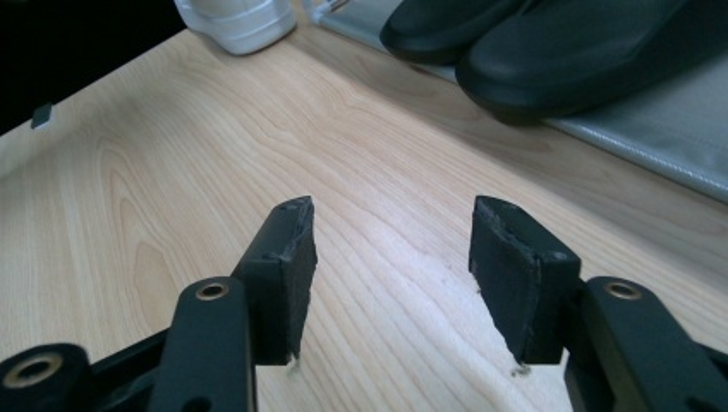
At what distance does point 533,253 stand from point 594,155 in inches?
6.43

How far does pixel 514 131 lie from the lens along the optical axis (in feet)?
0.75

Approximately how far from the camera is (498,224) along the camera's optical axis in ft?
0.28

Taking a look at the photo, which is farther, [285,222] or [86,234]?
[86,234]

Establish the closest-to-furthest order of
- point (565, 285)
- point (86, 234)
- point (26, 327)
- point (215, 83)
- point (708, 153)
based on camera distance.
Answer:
point (565, 285) → point (708, 153) → point (26, 327) → point (86, 234) → point (215, 83)

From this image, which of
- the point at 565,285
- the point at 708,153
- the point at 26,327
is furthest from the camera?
the point at 26,327

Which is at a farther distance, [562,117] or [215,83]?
[215,83]

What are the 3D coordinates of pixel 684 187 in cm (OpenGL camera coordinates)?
(15.3, 0.8, -17.7)

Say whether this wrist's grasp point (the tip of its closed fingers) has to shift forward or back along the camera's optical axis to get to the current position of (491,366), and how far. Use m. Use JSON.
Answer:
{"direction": "forward", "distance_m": 0.040}

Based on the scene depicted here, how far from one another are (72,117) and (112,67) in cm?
12.4

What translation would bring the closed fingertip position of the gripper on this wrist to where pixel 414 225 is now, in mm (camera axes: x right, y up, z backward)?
(19, -4, -91)

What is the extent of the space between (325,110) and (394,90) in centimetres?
5.5

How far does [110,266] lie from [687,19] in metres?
0.36

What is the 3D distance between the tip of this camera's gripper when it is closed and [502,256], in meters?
0.04

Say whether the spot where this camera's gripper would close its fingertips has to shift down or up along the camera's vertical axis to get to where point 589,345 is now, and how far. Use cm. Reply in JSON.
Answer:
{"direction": "down", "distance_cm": 1.8}

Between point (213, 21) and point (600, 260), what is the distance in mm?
389

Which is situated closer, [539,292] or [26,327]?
[539,292]

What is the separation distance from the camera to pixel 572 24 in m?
0.22

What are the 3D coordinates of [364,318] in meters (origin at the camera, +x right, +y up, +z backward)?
(0.001, -0.054, -0.179)

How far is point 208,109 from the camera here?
0.34 m

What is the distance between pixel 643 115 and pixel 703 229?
0.07 metres

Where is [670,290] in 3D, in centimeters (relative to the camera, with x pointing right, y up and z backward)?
(12.6, -3.5, -15.1)

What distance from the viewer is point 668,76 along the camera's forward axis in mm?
201

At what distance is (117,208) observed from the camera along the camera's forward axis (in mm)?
285

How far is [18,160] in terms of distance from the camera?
37.9 cm

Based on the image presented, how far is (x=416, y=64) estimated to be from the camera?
10.64 inches

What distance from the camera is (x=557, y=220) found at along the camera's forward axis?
18.4cm
